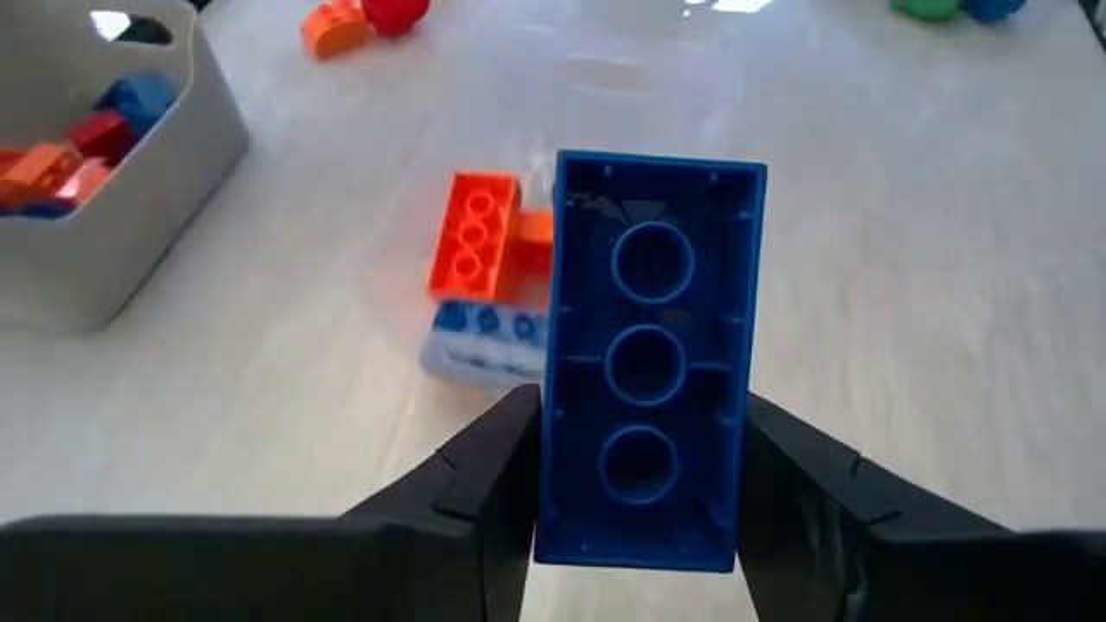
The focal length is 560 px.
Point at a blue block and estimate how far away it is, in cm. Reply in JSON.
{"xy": [659, 215], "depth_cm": 9.3}
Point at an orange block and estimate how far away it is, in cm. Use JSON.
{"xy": [40, 171], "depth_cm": 32.2}
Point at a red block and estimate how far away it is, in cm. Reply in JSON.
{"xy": [101, 137], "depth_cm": 34.1}
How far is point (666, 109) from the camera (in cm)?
38.7
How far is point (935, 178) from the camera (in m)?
0.343
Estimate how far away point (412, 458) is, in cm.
26.0
